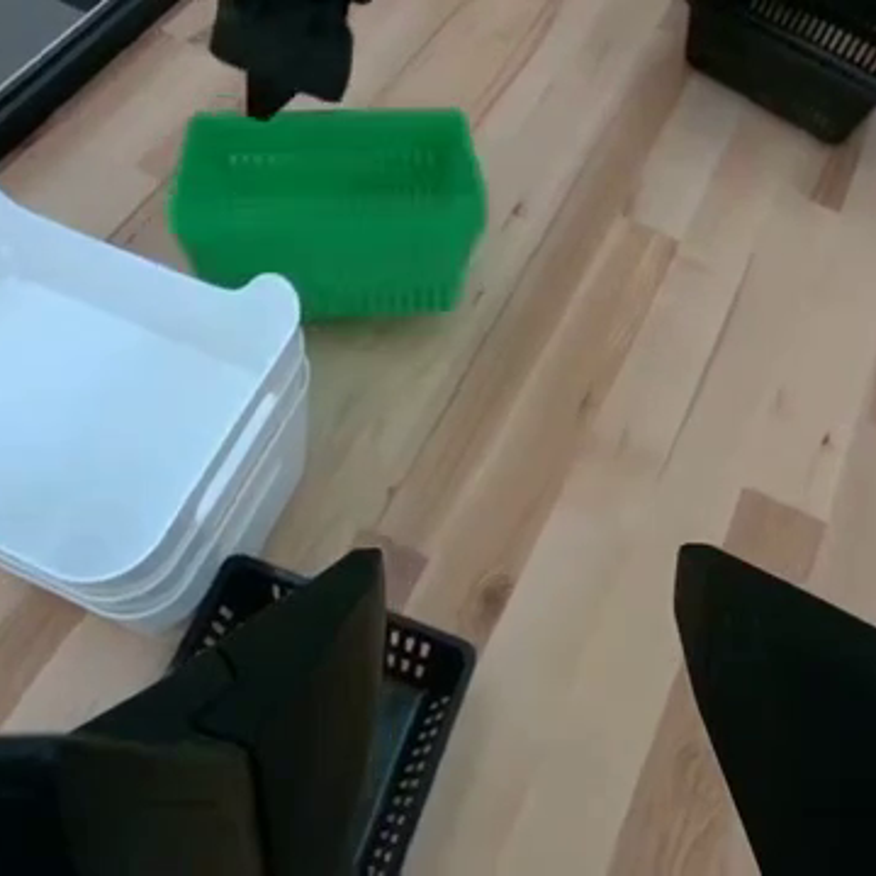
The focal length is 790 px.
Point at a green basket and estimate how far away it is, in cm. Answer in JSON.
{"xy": [344, 169], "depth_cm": 45.5}
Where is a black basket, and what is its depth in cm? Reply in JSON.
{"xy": [821, 57], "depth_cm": 51.9}
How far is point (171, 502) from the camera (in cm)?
35.2
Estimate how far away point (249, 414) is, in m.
0.293
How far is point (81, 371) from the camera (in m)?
0.371
